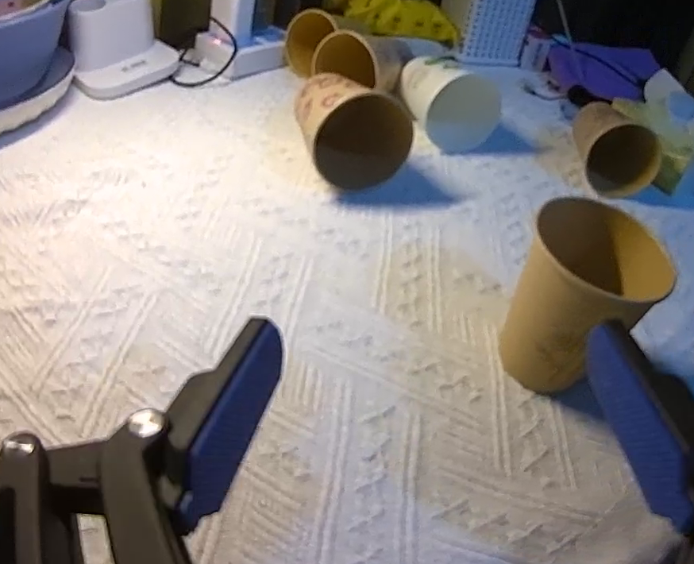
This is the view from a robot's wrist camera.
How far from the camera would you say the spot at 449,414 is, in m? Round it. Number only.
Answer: 0.22
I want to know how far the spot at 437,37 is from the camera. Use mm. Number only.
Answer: 526
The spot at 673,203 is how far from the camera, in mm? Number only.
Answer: 377
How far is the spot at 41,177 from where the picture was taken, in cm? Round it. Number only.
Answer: 28
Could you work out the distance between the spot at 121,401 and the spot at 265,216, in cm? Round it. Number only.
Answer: 15
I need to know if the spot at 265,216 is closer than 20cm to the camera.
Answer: No
